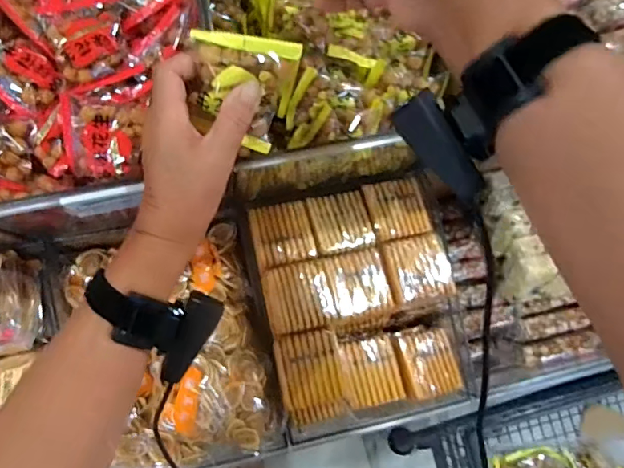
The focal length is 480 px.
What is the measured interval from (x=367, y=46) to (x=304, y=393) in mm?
374

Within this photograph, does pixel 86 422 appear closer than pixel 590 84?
No

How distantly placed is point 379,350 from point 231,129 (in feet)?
1.265

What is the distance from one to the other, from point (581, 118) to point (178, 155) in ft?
0.780

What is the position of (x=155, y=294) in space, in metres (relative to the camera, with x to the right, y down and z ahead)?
(-0.116, 0.044, 0.344)

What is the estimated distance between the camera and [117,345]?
1.077ft

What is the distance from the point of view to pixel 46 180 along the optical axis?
0.413 metres

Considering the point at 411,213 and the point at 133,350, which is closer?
the point at 133,350

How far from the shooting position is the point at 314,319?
57.4 cm

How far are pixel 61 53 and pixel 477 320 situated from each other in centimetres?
62.2

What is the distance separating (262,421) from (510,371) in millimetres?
536

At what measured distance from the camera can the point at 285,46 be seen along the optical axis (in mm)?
336

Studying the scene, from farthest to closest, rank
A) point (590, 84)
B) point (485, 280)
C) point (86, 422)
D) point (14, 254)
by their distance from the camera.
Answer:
point (485, 280) > point (14, 254) > point (86, 422) > point (590, 84)

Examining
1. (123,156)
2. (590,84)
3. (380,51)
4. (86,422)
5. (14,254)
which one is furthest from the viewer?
(14,254)

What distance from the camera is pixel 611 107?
23.3 cm

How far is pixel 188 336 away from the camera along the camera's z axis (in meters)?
0.376

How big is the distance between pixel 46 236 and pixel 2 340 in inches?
5.04

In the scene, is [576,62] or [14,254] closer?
[576,62]

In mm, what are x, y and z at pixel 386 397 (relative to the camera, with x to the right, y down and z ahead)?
(87, 198, 610)

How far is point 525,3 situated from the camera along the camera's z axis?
0.806ft

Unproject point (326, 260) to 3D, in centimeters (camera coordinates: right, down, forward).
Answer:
(1.5, 3.1, 59.9)

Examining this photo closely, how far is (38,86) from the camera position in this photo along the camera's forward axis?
0.412m

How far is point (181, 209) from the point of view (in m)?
0.339
